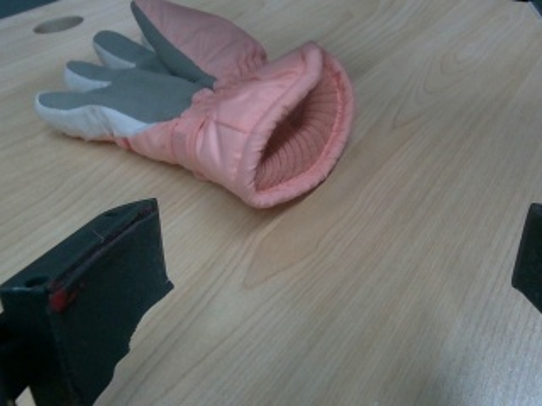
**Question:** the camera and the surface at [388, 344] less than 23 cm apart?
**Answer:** yes

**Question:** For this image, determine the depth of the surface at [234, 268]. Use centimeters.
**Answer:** 16 cm

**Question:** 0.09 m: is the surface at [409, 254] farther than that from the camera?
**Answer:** yes

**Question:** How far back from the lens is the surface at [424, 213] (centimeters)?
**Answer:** 16 cm

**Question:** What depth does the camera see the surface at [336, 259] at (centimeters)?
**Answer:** 15 cm

